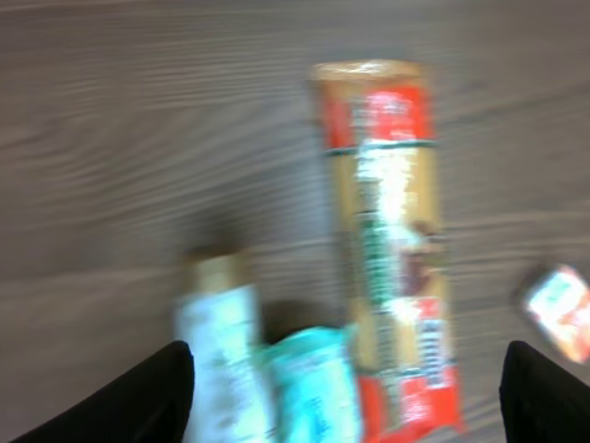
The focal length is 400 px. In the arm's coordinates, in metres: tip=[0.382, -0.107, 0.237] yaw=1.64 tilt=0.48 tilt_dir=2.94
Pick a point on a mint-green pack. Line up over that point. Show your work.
Mint-green pack: pixel (309, 364)
Going straight down, the gripper lands at: (300, 263)
Offset right in the picture ≈ 0.006 m
Offset up in the picture ≈ -0.076 m
Picture right, in the arm's axes = (cos(yaw), sin(yaw)) = (cos(1.64), sin(1.64)) = (-0.069, 0.998)
Picture up, in the arm's axes = (-sin(yaw), cos(yaw)) = (-0.998, -0.069)
Move = offset right × picture right + offset up × picture up = 0.006 × (-0.069, 0.998) + (-0.076) × (-0.998, -0.069) = (0.075, 0.011) m
New position = tip + move = (0.382, -0.107) + (0.075, 0.011) = (0.457, -0.096) m
Length of the move = √(0.075² + 0.011²) = 0.076 m
Lined up already (within 0.02 m)? 0.076 ≥ 0.02, so no
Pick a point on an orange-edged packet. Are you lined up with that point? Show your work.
Orange-edged packet: pixel (566, 308)
Going straight down, the gripper lands at: (300, 263)
Offset right in the picture ≈ 0.225 m
Offset up in the picture ≈ -0.036 m
Picture right, in the arm's axes = (cos(yaw), sin(yaw)) = (cos(1.64), sin(1.64)) = (-0.069, 0.998)
Picture up, in the arm's axes = (-sin(yaw), cos(yaw)) = (-0.998, -0.069)
Move = offset right × picture right + offset up × picture up = 0.225 × (-0.069, 0.998) + (-0.036) × (-0.998, -0.069) = (0.020, 0.227) m
New position = tip + move = (0.382, -0.107) + (0.020, 0.227) = (0.402, 0.120) m
Length of the move = √(0.020² + 0.227²) = 0.228 m
Lined up (within 0.02 m)? 0.228 ≥ 0.02, so no
